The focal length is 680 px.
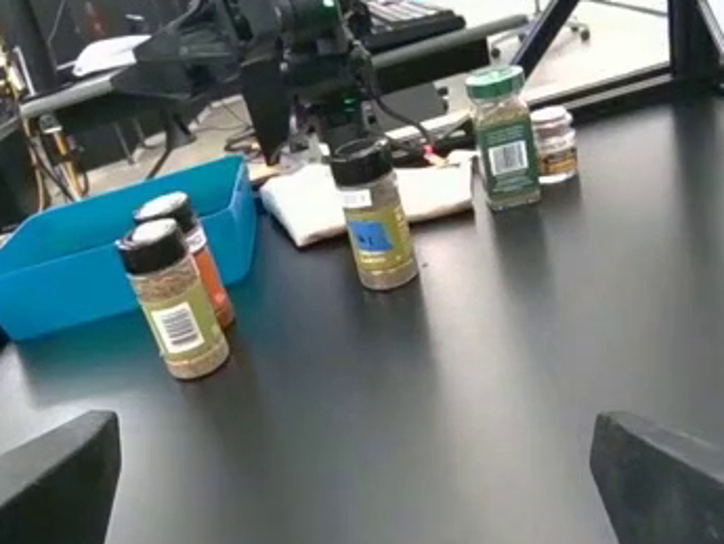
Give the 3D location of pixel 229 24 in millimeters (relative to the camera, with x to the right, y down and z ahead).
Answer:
(-102, -188, 523)

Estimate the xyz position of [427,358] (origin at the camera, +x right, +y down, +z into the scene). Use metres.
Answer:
(0.039, 0.053, 0.423)

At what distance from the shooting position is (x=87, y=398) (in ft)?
1.564

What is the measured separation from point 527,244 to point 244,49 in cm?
26.3

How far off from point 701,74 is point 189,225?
1.803 ft

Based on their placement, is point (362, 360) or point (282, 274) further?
point (282, 274)

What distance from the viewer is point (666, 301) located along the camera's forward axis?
16.35 inches

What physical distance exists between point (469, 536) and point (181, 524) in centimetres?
14.8

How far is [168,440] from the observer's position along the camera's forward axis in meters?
0.407

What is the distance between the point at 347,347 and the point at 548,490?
18.3 centimetres

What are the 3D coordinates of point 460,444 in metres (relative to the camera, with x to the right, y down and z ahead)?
(0.049, 0.087, 0.345)

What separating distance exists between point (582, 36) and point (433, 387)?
422.9 centimetres

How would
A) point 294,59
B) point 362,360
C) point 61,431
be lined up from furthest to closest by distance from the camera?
point 294,59, point 362,360, point 61,431

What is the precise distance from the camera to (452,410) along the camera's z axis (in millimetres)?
370

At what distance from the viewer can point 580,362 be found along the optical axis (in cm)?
38.3

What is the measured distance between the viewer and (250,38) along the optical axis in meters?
0.535

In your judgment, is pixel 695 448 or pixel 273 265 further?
pixel 273 265

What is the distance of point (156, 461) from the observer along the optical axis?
1.284 feet

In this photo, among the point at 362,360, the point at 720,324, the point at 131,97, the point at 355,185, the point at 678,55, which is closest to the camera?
the point at 720,324

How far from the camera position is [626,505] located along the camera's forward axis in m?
0.099

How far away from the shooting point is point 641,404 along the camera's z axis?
34.2cm

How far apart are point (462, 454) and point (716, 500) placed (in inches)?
10.41

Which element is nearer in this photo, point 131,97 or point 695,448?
point 695,448
